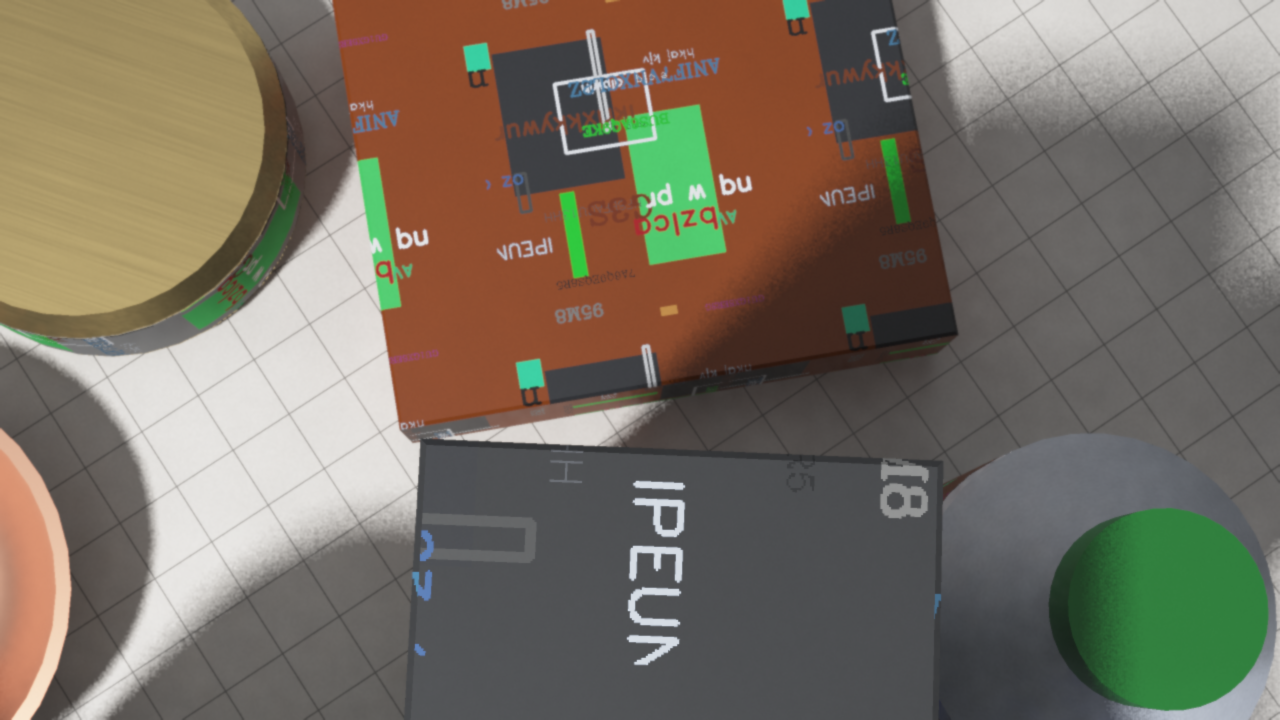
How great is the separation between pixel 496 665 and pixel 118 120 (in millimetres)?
233

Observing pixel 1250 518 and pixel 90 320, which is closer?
pixel 90 320

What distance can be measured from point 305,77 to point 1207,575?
0.243 metres

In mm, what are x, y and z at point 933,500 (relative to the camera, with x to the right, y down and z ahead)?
(32, 16, 217)

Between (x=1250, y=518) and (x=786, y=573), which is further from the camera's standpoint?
(x=1250, y=518)

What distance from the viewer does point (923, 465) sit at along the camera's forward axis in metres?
0.217

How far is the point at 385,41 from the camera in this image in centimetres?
41.9

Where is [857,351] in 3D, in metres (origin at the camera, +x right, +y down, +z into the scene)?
(0.046, -0.002, 0.412)

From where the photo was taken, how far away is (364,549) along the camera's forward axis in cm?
43.3

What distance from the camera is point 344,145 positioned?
446mm

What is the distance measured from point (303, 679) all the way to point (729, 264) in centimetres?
13.0

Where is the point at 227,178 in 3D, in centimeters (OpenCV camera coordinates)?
(-8.6, -3.8, 40.8)

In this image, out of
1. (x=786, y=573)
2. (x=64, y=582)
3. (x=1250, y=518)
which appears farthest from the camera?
(x=1250, y=518)

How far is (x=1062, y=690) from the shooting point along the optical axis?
31.1 cm

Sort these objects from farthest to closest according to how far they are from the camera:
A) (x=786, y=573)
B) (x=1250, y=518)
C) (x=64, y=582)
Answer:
(x=1250, y=518)
(x=64, y=582)
(x=786, y=573)

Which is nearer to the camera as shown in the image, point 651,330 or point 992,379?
point 651,330

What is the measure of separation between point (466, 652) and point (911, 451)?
0.238 m

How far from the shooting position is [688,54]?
0.420 metres

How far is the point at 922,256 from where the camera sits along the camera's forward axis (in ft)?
1.359

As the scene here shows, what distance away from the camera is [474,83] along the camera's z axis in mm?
418

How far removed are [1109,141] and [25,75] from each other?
239 millimetres

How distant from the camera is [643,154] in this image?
0.417m

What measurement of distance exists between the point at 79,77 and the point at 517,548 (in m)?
0.235
